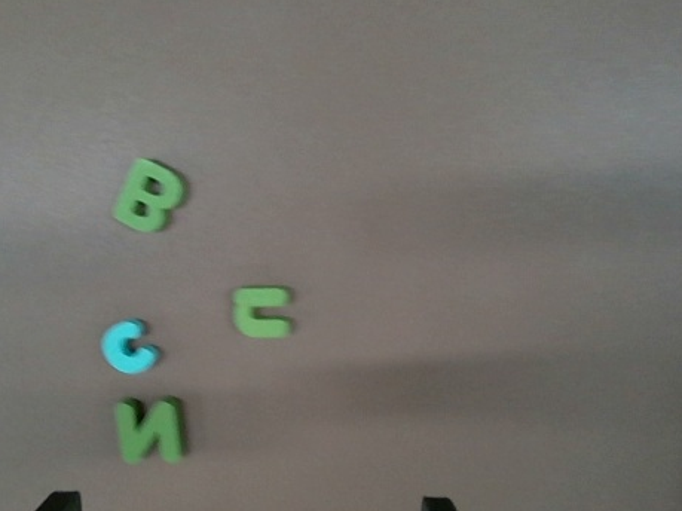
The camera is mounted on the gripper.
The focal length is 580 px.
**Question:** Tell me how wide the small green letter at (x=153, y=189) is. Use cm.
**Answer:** Best guess: 2.4 centimetres.

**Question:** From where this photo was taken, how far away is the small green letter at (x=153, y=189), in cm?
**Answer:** Somewhere near 26.9 centimetres.

